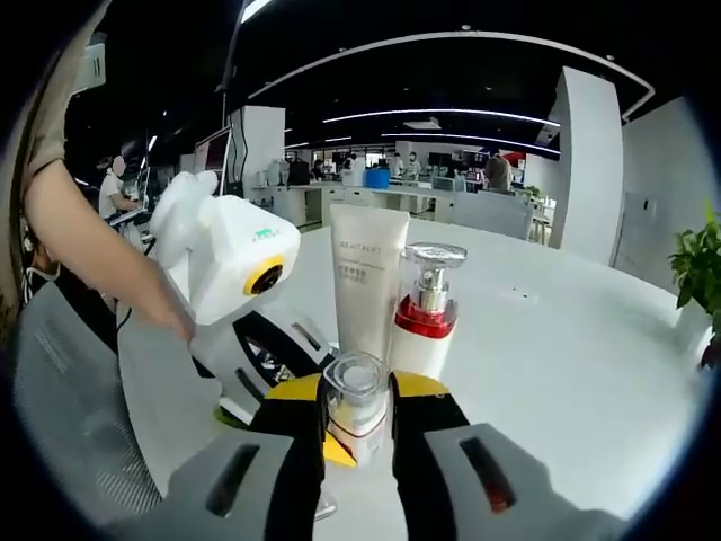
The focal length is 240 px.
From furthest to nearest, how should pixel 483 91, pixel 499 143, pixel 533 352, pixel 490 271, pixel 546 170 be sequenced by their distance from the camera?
pixel 499 143
pixel 546 170
pixel 483 91
pixel 490 271
pixel 533 352

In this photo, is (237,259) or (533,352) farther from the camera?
(533,352)

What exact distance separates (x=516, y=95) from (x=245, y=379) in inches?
177.37

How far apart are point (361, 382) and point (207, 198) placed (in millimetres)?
117

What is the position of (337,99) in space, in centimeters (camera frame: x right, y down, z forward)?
(-43.3, -342.2, 388.2)

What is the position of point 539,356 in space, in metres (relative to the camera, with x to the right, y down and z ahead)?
(0.254, 0.123, 0.246)

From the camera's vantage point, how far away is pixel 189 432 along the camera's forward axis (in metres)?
0.148

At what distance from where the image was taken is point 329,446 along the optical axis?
11.6 cm

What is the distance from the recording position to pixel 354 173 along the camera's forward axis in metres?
2.865

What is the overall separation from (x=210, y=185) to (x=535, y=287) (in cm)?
59.1

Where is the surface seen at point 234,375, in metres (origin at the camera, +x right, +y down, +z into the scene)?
(-0.072, 0.062, 0.114)

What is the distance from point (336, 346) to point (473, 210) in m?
1.051

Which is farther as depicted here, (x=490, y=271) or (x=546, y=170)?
(x=546, y=170)

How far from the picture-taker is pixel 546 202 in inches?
133.53

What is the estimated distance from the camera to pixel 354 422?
107mm

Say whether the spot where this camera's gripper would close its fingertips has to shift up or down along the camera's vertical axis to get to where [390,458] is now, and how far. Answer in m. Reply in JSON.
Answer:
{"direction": "down", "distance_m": 0.106}

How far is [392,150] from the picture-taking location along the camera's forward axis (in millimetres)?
4972

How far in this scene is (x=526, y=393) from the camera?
195mm

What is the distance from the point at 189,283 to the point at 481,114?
520.2cm

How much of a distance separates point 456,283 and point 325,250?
35.7 centimetres

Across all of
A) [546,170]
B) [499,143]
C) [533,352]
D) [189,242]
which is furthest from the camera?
[499,143]

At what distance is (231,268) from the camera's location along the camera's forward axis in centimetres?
9.1

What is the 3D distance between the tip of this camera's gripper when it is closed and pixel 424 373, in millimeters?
41

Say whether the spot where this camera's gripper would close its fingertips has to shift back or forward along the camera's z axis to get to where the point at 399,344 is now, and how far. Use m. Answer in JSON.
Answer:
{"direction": "forward", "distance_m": 0.021}

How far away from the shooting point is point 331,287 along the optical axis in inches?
17.60

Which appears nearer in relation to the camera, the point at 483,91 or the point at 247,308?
the point at 247,308

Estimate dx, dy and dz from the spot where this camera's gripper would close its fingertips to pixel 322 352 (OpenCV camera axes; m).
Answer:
(-0.037, 0.005, 0.035)
